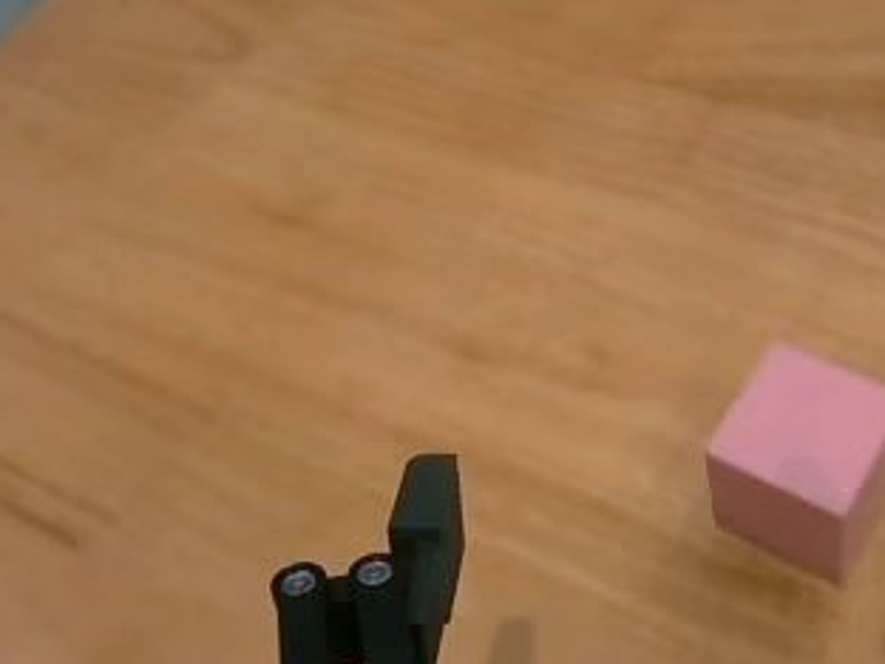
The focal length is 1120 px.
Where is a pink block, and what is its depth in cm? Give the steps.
Pixel: (806, 441)
Edges: (765, 545), (851, 372)
Span in the image = √((851 − 765)² + (545 − 372)²) = 193 px
Real span ≈ 3.9 cm
Distance = focal length × real span ÷ span in the image = 1120 × 3.9 ÷ 193 = 22.6 cm
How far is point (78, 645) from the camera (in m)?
0.24
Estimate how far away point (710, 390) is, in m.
0.26
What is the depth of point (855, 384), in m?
0.22
